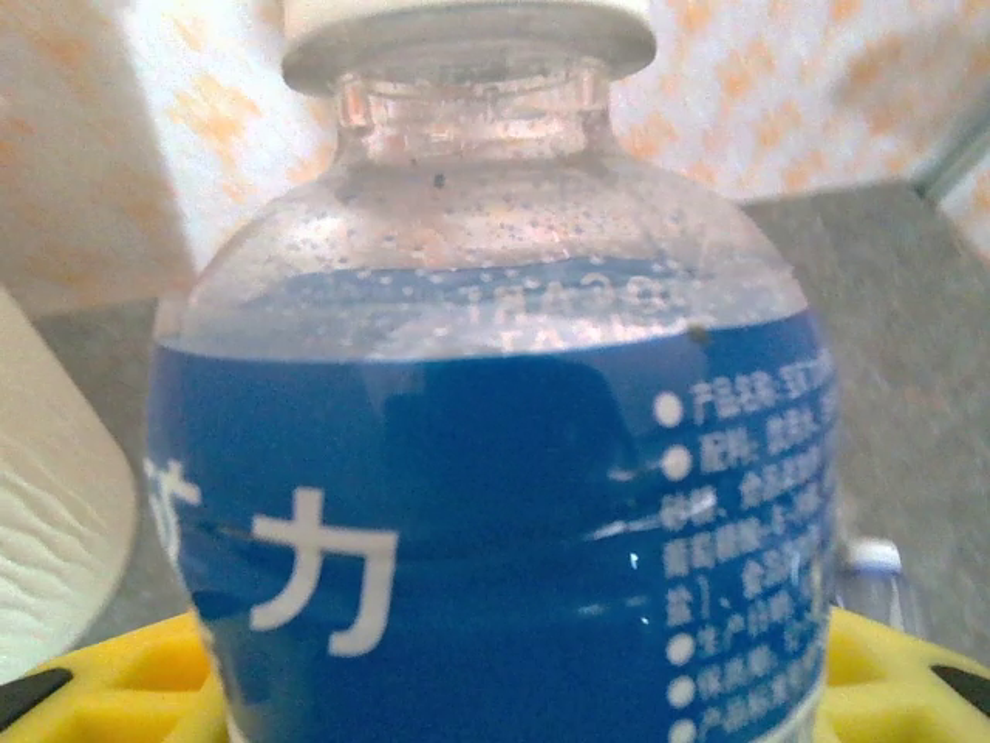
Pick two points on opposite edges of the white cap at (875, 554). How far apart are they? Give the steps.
True size ~ 3.4 cm
Endpoints: (848, 551), (899, 557)
Size in the image = sqrt((899 - 848)**2 + (557 - 551)**2) = 51 px
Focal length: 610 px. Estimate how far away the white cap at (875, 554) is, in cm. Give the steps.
Distance from the camera = focal length * true size / size in the image = 610 * 3.4 / 51 = 40.7 cm
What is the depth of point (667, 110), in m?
0.531
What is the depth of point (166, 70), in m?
0.380
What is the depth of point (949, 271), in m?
0.650
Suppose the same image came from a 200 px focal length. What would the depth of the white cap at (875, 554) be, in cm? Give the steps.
Distance from the camera = focal length * true size / size in the image = 200 * 3.4 / 51 = 13.3 cm
